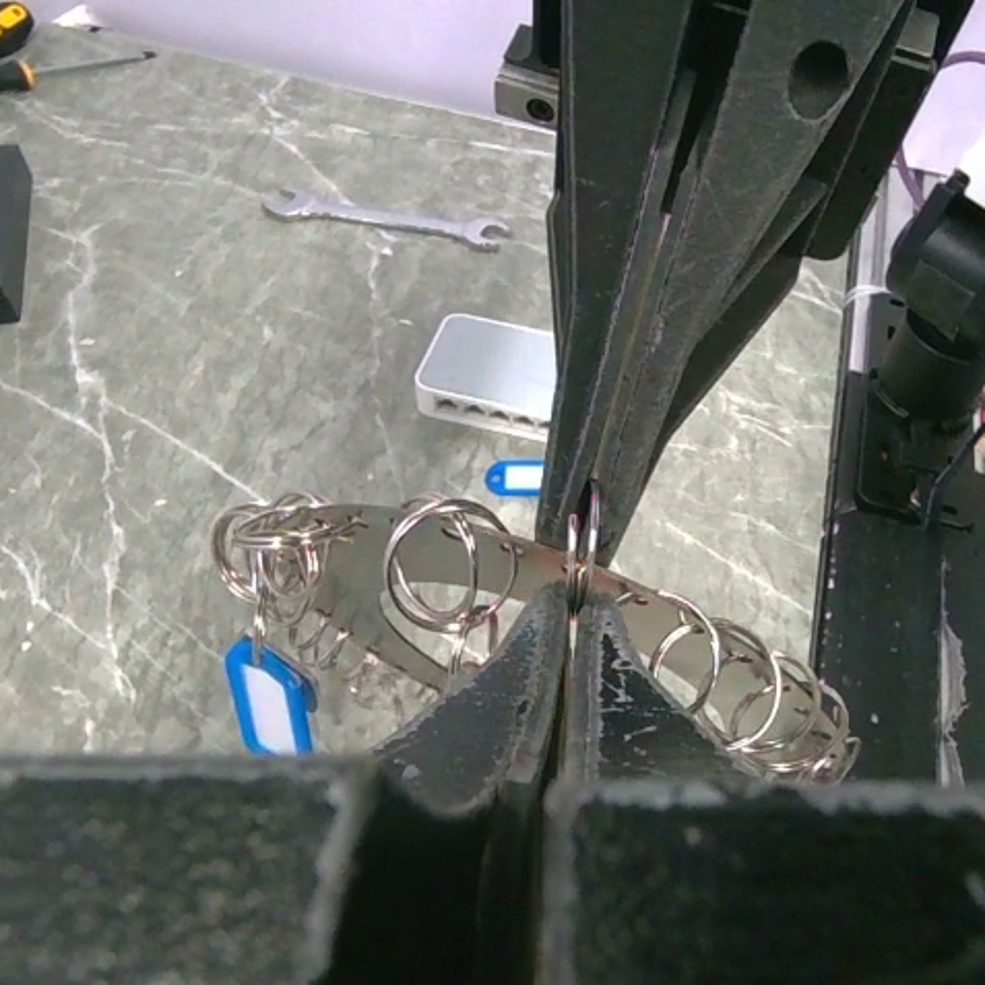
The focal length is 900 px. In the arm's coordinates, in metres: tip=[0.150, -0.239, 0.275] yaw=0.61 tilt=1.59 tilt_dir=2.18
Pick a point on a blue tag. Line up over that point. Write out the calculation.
Blue tag: at (275, 727)
Going straight down, the gripper lands at: (540, 976)
Gap right in the image ≈ -0.119 m
Gap up in the image ≈ 0.088 m
Image right, in the arm's axes = (cos(yaw), sin(yaw)) = (cos(0.61), sin(0.61)) = (0.820, 0.573)
Image up, in the arm's axes = (-sin(yaw), cos(yaw)) = (-0.573, 0.820)
Move = gap right × image right + gap up × image up = -0.119 × (0.820, 0.573) + 0.088 × (-0.573, 0.820) = (-0.148, 0.004) m
New position = tip + move = (0.150, -0.239) + (-0.148, 0.004) = (0.002, -0.235) m
Length of the move = √((-0.148)² + 0.004²) = 0.148 m
Lined up before the move (within 0.02 m)? 0.148 ≥ 0.02, so no
